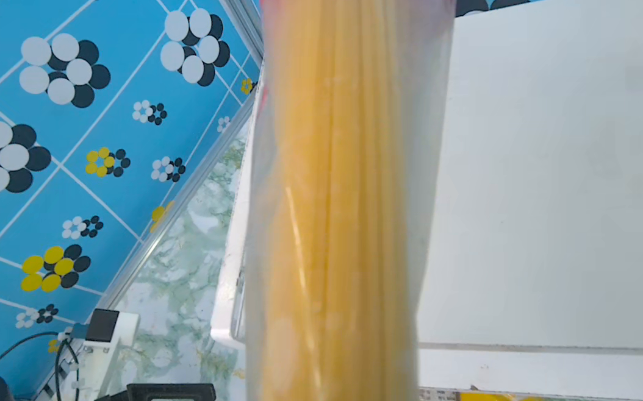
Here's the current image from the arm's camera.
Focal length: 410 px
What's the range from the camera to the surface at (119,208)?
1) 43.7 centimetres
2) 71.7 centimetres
2)
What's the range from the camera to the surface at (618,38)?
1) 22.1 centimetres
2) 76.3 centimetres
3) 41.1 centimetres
1)
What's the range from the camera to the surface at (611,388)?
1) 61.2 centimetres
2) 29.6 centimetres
2)
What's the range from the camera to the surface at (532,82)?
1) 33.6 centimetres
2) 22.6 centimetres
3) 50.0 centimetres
2)
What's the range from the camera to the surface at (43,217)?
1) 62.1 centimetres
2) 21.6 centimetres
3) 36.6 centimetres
1)
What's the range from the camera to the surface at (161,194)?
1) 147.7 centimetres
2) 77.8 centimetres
2)
